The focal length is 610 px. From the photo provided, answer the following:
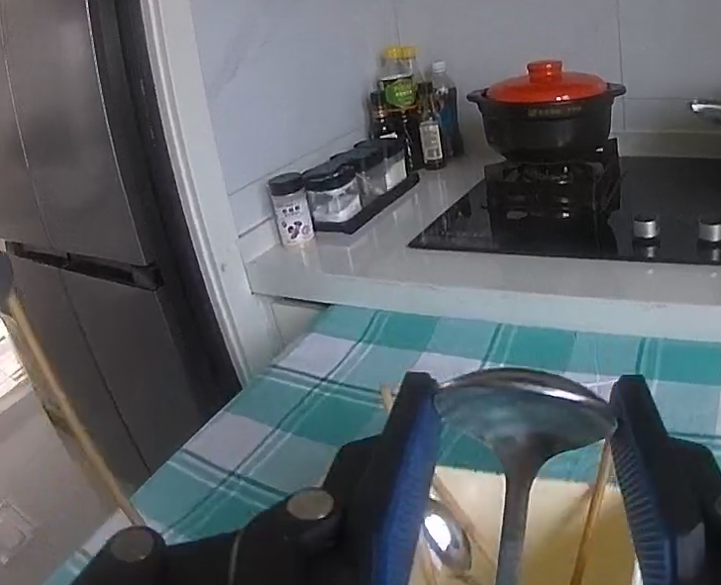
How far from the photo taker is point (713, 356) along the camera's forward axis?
22.62 inches

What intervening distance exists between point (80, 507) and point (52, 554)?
0.204 meters

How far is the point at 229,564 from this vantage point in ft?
0.246

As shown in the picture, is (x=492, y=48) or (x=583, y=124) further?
(x=492, y=48)

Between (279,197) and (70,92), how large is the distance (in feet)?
1.478

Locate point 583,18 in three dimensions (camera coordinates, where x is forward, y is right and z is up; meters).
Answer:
(1.025, 0.411, 0.528)

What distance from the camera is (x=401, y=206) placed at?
105.2cm

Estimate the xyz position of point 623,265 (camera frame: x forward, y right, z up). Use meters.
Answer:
(0.704, 0.324, 0.030)

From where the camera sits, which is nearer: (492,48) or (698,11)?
(698,11)

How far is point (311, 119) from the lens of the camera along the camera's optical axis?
1059 millimetres

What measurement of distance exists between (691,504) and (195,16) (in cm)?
89.3

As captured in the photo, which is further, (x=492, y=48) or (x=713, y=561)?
(x=492, y=48)

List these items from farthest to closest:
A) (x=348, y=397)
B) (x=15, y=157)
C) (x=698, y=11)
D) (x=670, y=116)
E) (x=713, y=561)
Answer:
(x=15, y=157)
(x=670, y=116)
(x=698, y=11)
(x=348, y=397)
(x=713, y=561)

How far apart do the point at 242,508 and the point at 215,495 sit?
0.038m

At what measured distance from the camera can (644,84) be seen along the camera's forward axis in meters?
1.021

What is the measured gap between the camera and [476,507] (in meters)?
0.377

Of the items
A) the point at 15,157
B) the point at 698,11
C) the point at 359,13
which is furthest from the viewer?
the point at 15,157

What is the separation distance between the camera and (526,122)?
845 mm

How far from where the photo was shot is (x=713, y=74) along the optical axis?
0.934 m

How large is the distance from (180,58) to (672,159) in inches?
33.77

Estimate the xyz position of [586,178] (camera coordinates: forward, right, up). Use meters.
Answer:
(0.857, 0.337, 0.170)

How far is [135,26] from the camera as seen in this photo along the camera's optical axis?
767 mm

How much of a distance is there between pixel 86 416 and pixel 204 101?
1.182 meters
